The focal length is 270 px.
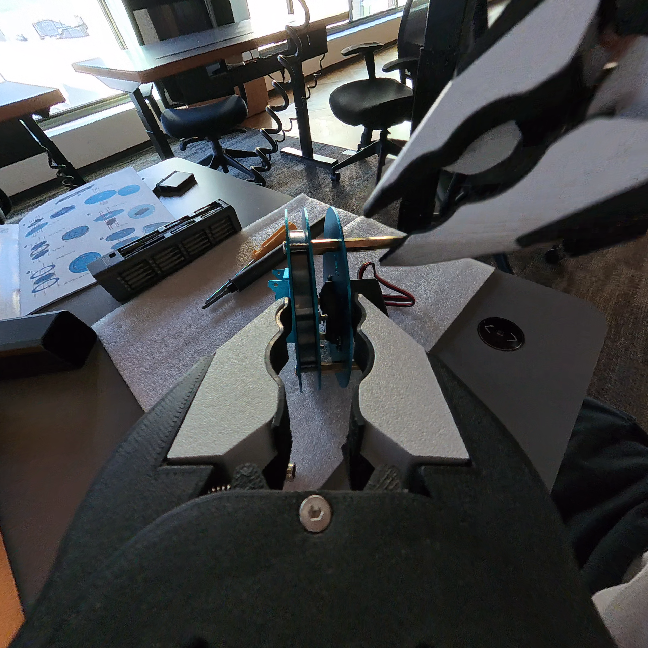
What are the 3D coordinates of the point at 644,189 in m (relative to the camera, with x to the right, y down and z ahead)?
(0.095, -0.040, 0.080)

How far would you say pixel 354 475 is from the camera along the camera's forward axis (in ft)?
0.573

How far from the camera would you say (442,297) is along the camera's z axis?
10.06 inches

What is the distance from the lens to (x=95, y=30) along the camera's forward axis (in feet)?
7.569

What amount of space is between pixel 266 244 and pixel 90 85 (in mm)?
3555

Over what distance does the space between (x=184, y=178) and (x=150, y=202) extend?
0.078 meters

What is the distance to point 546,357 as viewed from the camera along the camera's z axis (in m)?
0.211

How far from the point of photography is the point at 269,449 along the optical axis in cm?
7.2

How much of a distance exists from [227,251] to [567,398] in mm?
356

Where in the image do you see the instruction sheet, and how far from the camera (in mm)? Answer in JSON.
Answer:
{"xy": [70, 238], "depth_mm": 393}

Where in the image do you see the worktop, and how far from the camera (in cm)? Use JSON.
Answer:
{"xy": [525, 368], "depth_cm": 20.8}

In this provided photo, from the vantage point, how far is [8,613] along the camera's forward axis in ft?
0.482

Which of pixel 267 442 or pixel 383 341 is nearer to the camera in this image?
pixel 267 442

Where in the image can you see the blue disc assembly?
[317, 291]

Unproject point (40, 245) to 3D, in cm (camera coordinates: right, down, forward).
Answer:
(-40.9, -11.3, 39.2)

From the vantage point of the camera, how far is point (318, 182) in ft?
6.275

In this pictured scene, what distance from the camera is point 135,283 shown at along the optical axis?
1.009 ft

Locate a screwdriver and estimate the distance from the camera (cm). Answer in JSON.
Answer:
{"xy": [245, 273], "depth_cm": 28.6}

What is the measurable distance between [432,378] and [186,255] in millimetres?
331

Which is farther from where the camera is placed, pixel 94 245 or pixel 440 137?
pixel 94 245

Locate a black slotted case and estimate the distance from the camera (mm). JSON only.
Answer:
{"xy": [168, 256], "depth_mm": 316}

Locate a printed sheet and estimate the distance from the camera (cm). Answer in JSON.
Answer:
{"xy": [87, 224], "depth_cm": 41.0}

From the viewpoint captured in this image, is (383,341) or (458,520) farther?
(383,341)
